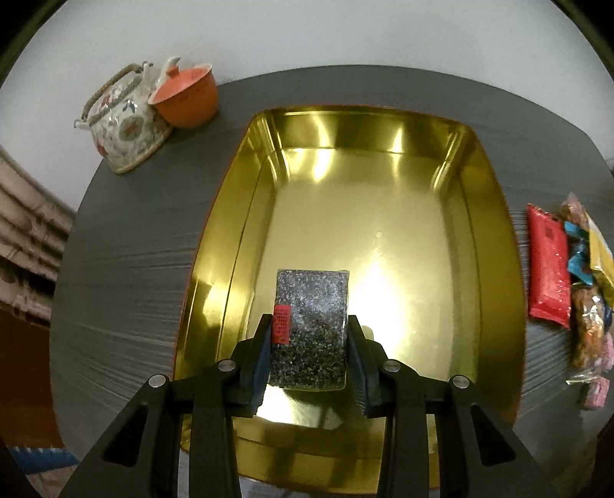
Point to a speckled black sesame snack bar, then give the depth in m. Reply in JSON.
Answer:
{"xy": [311, 326], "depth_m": 0.110}

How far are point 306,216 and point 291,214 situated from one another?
0.011 m

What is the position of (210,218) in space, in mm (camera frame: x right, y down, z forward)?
(-54, -22, 122)

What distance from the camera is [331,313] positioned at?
111mm

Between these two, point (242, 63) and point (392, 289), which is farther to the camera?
point (242, 63)

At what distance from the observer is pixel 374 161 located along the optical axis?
0.595 feet

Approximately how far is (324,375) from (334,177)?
0.471 ft

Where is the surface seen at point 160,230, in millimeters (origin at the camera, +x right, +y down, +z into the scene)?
(-136, -26, 188)

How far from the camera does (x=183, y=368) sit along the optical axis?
0.098 m

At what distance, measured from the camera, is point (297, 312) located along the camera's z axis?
0.112m

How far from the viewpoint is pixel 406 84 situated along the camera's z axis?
237mm

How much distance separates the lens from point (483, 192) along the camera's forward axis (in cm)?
12.8

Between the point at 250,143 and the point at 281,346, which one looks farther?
the point at 250,143

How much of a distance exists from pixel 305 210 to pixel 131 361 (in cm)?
19.4

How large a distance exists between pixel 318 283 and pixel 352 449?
0.356ft

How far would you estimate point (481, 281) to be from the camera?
0.131 m

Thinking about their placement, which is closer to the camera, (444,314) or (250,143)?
(444,314)

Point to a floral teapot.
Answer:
(122, 122)

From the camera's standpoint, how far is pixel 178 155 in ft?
0.749

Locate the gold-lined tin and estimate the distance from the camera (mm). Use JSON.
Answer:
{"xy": [487, 238], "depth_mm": 125}
